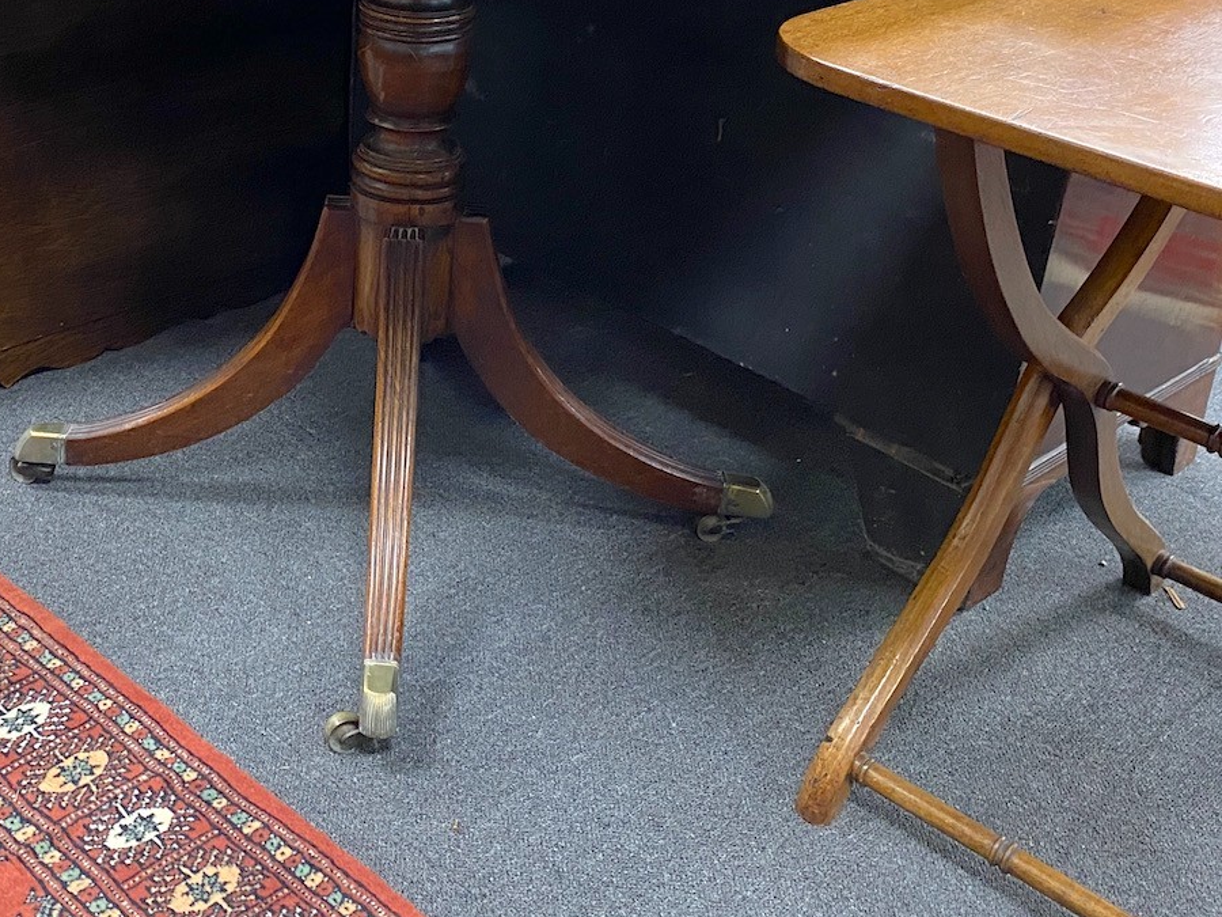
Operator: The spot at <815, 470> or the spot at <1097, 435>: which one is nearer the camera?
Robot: the spot at <1097, 435>
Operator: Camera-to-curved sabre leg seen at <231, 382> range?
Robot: 2.78 metres
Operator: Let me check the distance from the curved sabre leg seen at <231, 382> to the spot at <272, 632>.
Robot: 0.31 metres
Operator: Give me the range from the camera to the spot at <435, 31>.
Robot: 2.57 metres
